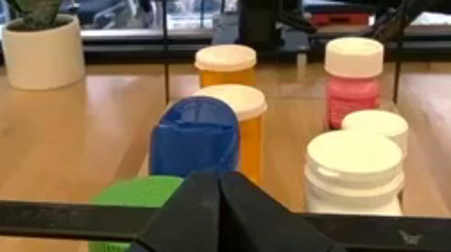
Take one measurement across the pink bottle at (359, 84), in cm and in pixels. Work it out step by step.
Physical size: about 3.6 cm
Opposite edges: (328, 84), (378, 84)
Apparent size = 378 - 328 = 50 px
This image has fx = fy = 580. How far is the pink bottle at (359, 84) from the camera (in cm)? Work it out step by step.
Distance = focal length * physical size / apparent size = 580 * 3.6 / 50 = 41.8 cm
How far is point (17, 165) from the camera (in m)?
0.515
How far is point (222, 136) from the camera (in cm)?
25.5
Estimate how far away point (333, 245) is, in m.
0.074
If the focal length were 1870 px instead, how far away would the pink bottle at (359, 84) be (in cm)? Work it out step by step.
Distance = focal length * physical size / apparent size = 1870 * 3.6 / 50 = 134.6 cm
